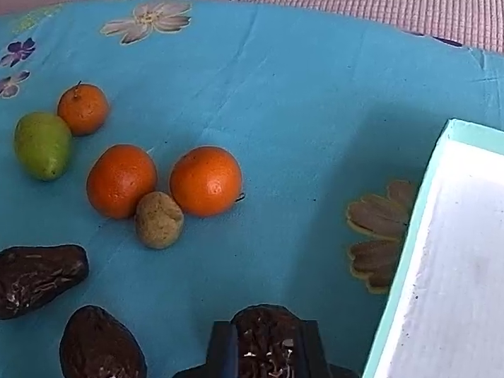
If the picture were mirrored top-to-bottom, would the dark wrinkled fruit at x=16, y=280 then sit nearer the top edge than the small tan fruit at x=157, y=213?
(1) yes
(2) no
(1) yes
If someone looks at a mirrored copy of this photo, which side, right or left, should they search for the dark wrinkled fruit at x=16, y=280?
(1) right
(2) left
(1) right
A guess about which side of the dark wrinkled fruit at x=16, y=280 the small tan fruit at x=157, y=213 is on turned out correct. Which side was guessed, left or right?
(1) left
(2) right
(2) right
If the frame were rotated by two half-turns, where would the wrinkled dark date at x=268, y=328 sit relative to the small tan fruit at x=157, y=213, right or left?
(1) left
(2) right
(2) right
